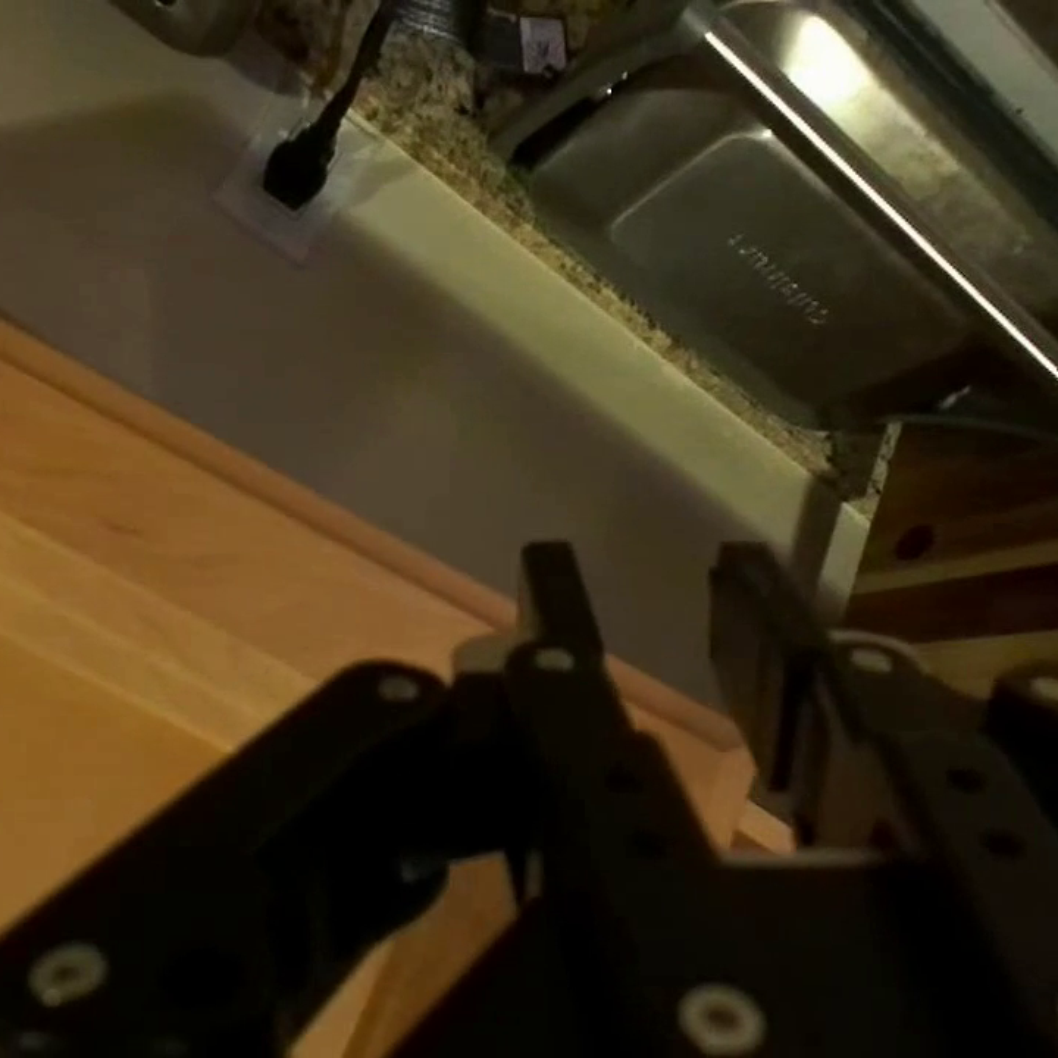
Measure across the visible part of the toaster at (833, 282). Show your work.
Physical size ≈ 23.2 cm
Edge pixels: (751, 390), (983, 89)
Apparent size = √((983 - 751)² + (390 - 89)²) = 380 px
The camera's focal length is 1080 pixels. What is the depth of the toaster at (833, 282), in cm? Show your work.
Distance = focal length × physical size / apparent size = 1080 × 23.2 / 380 = 65.9 cm
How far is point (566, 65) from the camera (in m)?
0.642
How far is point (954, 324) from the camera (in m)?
0.582
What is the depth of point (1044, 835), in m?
0.090
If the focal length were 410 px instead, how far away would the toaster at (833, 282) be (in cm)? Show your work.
Distance = focal length × physical size / apparent size = 410 × 23.2 / 380 = 25.0 cm
